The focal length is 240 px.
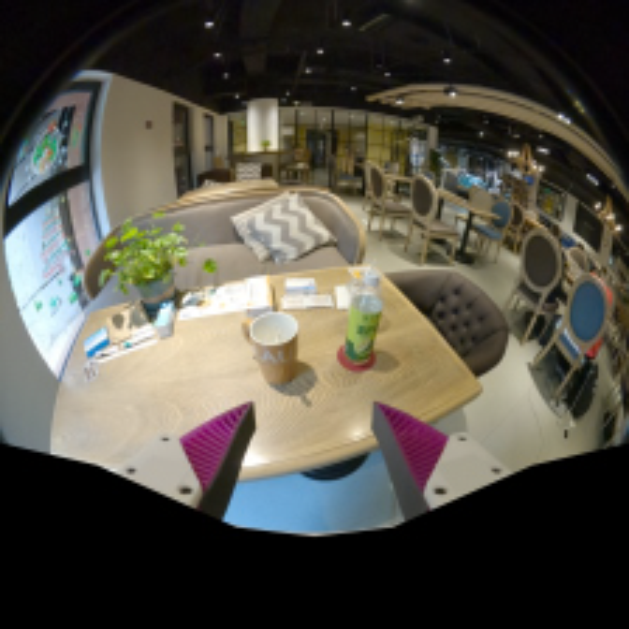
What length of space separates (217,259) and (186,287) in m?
0.31

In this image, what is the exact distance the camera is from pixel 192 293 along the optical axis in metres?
0.74

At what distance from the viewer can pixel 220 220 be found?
1.48 meters

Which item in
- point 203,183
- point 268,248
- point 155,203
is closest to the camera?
point 268,248

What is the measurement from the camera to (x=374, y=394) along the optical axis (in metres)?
0.48

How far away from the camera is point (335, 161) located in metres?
5.27

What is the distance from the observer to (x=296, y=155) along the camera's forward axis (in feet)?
16.12

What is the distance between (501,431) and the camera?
39.43 inches

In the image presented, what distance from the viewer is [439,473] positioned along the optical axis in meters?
0.07

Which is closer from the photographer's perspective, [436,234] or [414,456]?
[414,456]

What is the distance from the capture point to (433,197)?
2.02 m

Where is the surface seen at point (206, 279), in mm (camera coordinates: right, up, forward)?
(-591, 182, 1224)

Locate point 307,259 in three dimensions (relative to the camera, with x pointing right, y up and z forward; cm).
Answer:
(-4.9, 30.7, 138.7)

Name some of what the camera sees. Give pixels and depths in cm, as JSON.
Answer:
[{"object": "pale wooden tabletop", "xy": [169, 394], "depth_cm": 44.7}, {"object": "green label", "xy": [363, 321], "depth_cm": 45.7}, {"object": "round tan paper cup", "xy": [273, 346], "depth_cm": 41.1}]

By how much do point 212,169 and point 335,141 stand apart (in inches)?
131.66

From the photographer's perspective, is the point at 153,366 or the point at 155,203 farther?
the point at 155,203

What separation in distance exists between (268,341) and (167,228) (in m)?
1.46

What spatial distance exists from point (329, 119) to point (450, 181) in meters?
3.52
